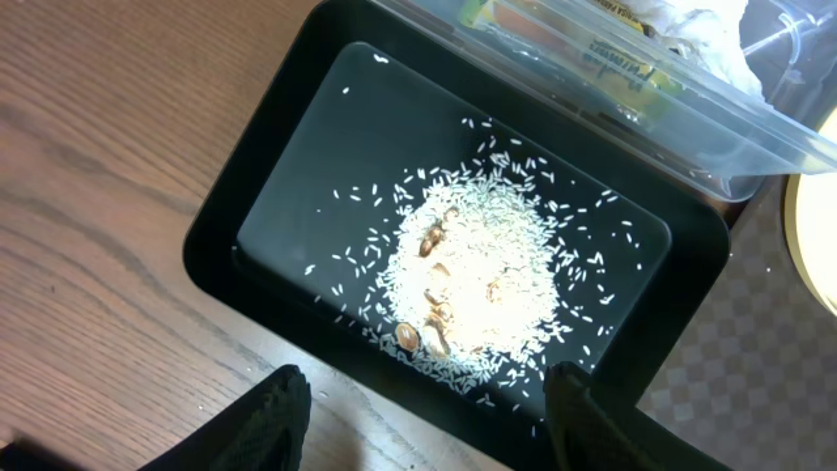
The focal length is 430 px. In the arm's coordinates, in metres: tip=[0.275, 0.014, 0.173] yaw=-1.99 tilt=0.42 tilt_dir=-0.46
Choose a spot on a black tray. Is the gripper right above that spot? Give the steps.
Black tray: at (259, 234)
Where the gripper would land: (415, 278)
Gap right in the image ≈ -0.102 m
Gap up in the image ≈ 0.028 m
Image right, in the arm's axes = (cos(yaw), sin(yaw)) = (cos(-1.99), sin(-1.99)) = (-0.407, -0.913)
Image up, in the arm's axes = (-sin(yaw), cos(yaw)) = (0.913, -0.407)
Move = gap right × image right + gap up × image up = -0.102 × (-0.407, -0.913) + 0.028 × (0.913, -0.407) = (0.067, 0.082) m
Goal = tip + move = (0.275, 0.014) + (0.067, 0.082) = (0.342, 0.096) m
Distance to move = √(0.067² + 0.082²) = 0.106 m
Lined up (within 0.02 m)? 0.106 ≥ 0.02, so no
